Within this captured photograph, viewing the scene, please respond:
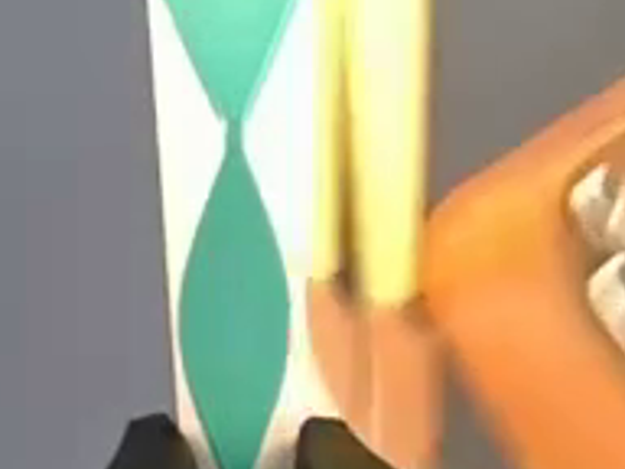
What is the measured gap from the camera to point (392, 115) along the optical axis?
0.222 m

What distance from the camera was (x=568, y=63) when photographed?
0.794 ft

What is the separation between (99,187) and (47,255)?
0.017m

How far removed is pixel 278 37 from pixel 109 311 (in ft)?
0.421

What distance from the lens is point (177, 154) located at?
9.1cm

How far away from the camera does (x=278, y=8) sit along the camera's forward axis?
0.293 feet

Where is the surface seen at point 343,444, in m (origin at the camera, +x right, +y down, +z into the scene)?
(0.003, 0.019, 0.099)

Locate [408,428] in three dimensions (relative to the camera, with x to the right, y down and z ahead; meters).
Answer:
(0.019, 0.040, 0.222)

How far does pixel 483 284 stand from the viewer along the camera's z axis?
0.758ft

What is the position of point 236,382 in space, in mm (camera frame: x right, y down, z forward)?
(-7, 13, 93)

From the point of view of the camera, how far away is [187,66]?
9.0cm

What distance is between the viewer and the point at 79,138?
0.684 ft

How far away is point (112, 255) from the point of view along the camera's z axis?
0.687ft

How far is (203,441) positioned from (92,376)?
0.387 ft

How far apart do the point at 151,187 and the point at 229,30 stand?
4.96 inches

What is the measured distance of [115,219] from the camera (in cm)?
21.0

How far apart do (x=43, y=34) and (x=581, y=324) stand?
5.03 inches
